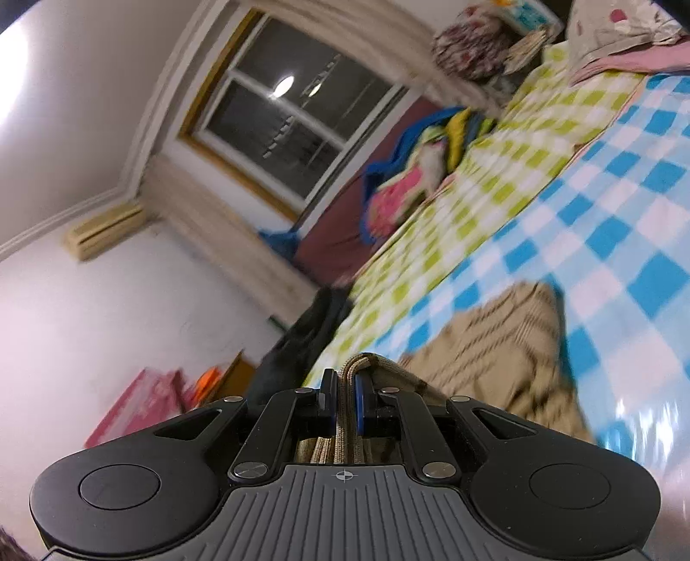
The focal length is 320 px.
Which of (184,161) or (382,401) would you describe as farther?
(184,161)

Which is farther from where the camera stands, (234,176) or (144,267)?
(234,176)

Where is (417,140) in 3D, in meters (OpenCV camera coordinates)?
(0.423, -0.935, 1.711)

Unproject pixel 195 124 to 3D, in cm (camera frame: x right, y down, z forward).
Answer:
(-137.4, -158.8, 239.4)

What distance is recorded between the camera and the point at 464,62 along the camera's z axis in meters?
1.34

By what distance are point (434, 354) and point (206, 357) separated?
2.06m

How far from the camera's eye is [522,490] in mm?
44

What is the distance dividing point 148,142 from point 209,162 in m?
0.65

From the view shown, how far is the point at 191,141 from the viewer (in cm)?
241.5

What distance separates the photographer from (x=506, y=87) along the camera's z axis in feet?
4.58

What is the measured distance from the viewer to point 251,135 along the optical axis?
95.72 inches

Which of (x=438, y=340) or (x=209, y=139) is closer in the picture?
(x=438, y=340)

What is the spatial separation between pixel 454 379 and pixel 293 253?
2.35 meters

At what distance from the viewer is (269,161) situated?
8.303ft

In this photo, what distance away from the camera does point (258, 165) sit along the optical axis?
256.6 cm

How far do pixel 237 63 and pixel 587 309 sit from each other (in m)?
2.91

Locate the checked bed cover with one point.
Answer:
(625, 216)

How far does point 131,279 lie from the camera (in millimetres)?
2074
